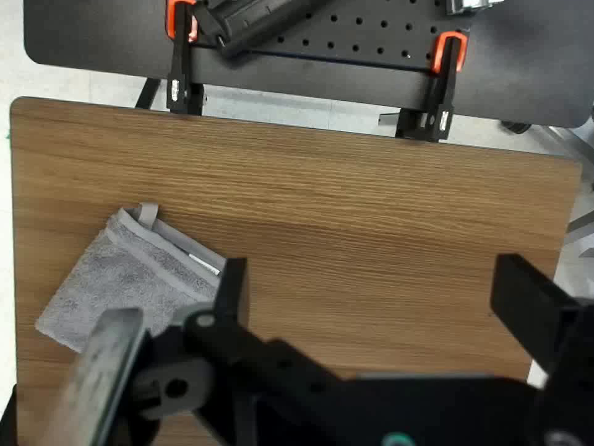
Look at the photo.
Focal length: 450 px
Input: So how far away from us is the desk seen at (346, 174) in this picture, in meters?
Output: 0.499 meters
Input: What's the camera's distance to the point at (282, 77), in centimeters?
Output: 47.6 centimeters
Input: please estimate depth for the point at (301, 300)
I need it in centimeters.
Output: 53.1 centimeters
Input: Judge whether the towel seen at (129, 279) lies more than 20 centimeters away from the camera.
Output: Yes
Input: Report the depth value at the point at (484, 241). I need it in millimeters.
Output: 525 millimeters
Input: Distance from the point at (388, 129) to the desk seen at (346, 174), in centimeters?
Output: 68.6 centimeters
